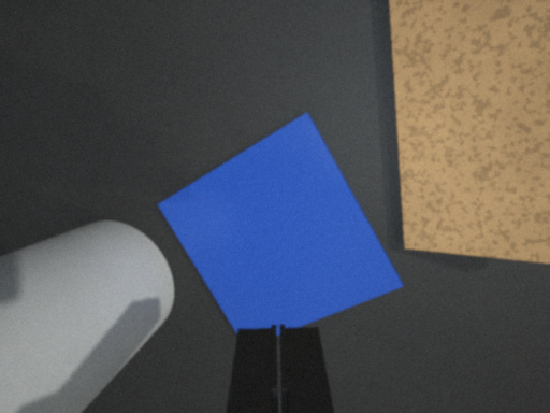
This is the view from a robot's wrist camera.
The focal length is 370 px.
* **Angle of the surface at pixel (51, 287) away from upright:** 1 degree
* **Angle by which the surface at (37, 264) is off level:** 89 degrees
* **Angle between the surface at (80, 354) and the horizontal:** 89 degrees
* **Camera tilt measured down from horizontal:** 69 degrees
